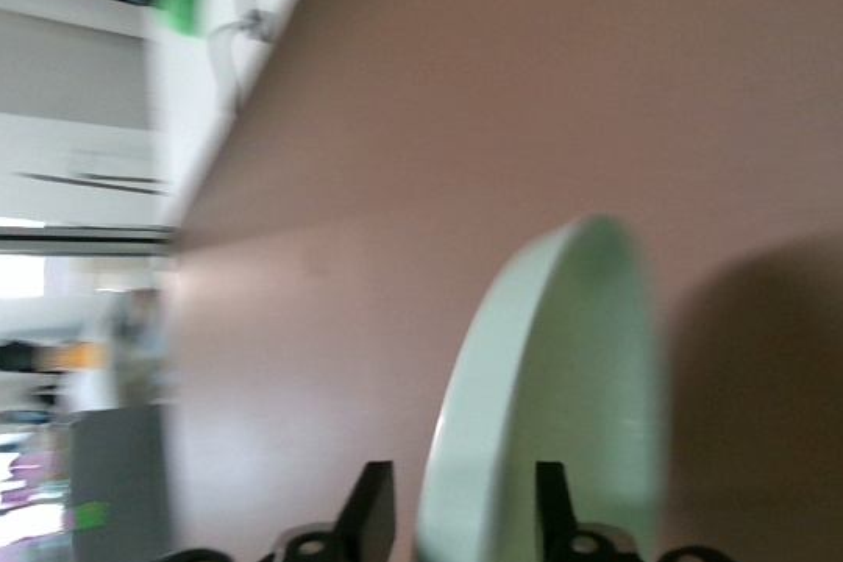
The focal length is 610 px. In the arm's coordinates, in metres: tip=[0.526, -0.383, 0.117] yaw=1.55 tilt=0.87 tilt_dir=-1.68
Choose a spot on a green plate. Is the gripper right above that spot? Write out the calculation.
Green plate: pixel (572, 372)
Spot straight below the gripper: (711, 411)
Error right in the image ≈ -0.018 m
Error up in the image ≈ 0.023 m
Image right, in the arm's axes = (cos(yaw), sin(yaw)) = (cos(1.55), sin(1.55)) = (0.021, 1.000)
Image up, in the arm's axes = (-sin(yaw), cos(yaw)) = (-1.000, 0.021)
Move = error right × image right + error up × image up = -0.018 × (0.021, 1.000) + 0.023 × (-1.000, 0.021) = (-0.023, -0.018) m
New position = tip + move = (0.526, -0.383) + (-0.023, -0.018) = (0.503, -0.401) m
Length of the move = √((-0.023)² + (-0.018)²) = 0.029 m
Lined up (within 0.02 m)? 0.029 ≥ 0.02, so no
